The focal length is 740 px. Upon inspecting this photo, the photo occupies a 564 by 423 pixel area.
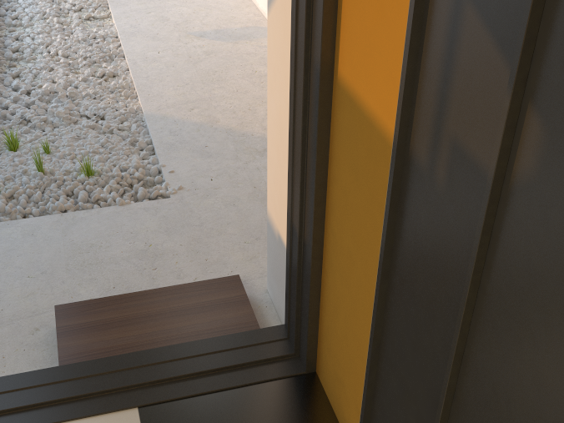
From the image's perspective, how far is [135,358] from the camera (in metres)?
2.42

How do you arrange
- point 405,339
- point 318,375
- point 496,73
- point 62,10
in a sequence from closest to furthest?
point 496,73
point 405,339
point 318,375
point 62,10

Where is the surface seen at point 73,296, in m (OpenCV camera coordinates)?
(-0.83, 0.34, 2.89)

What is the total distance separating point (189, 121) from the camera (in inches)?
164

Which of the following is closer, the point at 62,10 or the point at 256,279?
the point at 256,279

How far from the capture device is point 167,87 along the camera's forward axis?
4.54 m

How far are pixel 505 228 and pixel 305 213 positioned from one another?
96 cm

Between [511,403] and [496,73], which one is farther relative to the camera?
[511,403]

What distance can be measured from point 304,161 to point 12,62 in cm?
358

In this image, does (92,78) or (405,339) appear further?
(92,78)

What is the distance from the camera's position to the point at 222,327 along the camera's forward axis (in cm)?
260

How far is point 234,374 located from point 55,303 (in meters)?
0.90

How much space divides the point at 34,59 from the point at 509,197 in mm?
4449

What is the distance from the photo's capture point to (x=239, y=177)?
367 cm

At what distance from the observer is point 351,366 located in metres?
2.01

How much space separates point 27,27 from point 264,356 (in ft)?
13.2

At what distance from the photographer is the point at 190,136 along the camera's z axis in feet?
13.2

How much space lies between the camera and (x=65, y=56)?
16.5 feet

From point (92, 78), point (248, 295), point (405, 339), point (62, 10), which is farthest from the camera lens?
point (62, 10)

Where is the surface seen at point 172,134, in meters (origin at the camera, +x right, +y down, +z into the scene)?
(-0.59, -0.41, 4.03)

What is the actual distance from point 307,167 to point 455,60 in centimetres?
79

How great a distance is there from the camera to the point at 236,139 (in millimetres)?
3994

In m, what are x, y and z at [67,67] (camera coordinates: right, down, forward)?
(-1.40, -0.93, 4.87)
